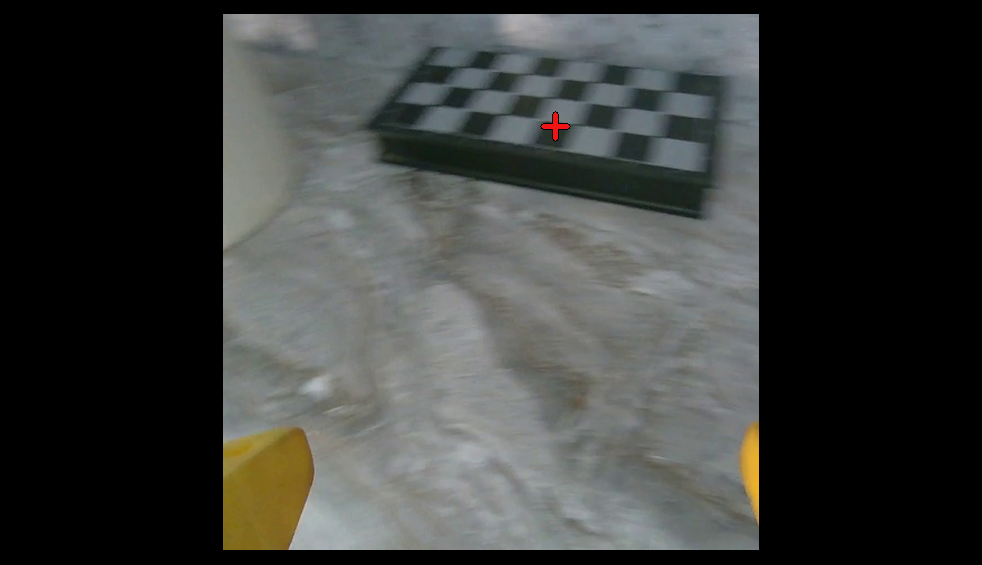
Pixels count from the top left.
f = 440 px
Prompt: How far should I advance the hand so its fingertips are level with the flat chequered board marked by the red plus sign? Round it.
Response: 15 inches

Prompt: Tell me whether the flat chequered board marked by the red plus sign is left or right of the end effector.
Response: Right

